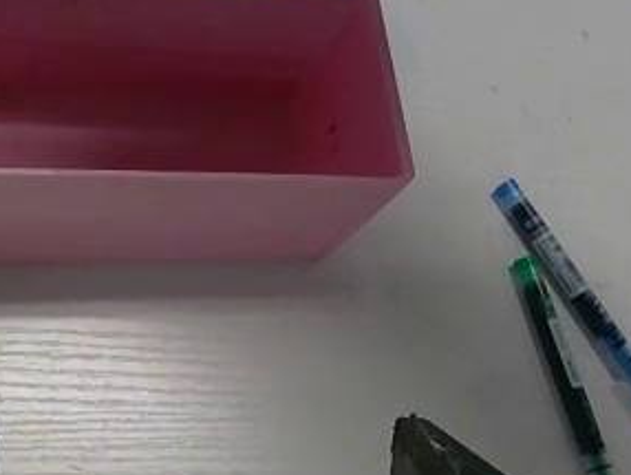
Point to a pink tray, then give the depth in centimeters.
(126, 219), 28 centimeters
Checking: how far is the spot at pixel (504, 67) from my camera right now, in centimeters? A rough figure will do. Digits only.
43
